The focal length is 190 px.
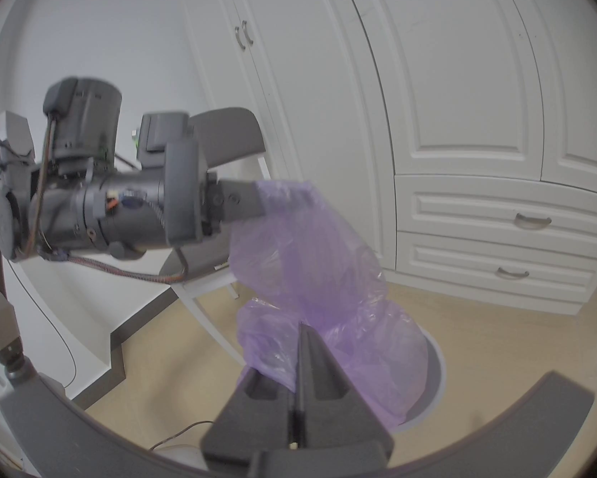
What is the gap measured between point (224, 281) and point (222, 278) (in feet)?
0.035

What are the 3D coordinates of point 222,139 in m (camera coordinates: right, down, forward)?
(-0.271, -0.357, 0.581)

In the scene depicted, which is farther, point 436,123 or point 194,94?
point 194,94

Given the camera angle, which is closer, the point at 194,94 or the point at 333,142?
the point at 333,142

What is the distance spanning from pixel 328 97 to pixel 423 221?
45.8 centimetres

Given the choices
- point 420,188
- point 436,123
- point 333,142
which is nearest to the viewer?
point 436,123

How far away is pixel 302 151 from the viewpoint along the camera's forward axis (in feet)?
2.026

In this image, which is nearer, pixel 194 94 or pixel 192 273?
pixel 192 273

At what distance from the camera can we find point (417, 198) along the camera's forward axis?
0.468 m

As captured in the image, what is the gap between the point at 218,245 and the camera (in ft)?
1.292

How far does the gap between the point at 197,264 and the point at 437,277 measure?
0.726 meters

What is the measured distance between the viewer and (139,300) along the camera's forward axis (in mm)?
795

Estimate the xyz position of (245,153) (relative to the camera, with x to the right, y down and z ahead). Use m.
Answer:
(-0.192, -0.314, 0.626)

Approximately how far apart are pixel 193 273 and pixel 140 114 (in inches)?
37.63

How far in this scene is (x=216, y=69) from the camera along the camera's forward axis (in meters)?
0.591

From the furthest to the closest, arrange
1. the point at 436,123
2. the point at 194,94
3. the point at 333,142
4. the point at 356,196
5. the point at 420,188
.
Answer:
the point at 194,94 → the point at 356,196 → the point at 333,142 → the point at 420,188 → the point at 436,123

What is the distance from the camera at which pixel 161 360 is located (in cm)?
61.3

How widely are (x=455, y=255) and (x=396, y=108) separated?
0.460m

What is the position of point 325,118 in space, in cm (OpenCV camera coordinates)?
(8.5, -36.5, 49.7)

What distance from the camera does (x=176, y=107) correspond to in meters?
0.743

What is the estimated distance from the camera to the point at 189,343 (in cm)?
68.5

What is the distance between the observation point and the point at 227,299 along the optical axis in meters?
0.882

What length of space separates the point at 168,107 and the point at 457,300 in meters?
1.587
